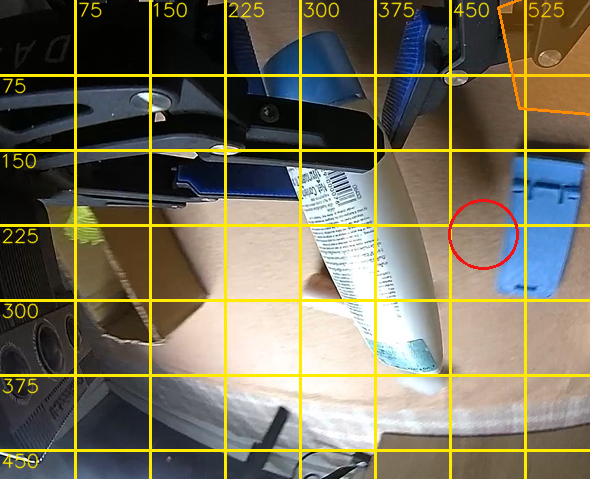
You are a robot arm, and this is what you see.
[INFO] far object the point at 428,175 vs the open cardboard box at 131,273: the open cardboard box at 131,273
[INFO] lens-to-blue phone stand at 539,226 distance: 12 centimetres
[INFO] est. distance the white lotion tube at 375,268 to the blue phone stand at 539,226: 9 centimetres
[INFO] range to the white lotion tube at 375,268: 10 centimetres
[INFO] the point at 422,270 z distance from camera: 10 centimetres
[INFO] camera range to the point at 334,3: 12 centimetres
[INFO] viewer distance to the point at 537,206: 12 centimetres
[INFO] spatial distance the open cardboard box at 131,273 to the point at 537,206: 26 centimetres
